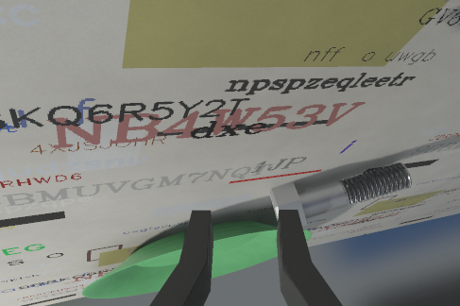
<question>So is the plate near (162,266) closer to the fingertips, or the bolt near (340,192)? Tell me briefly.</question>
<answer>Nearer: the bolt</answer>
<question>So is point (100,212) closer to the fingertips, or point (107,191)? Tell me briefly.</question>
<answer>Nearer: point (107,191)</answer>
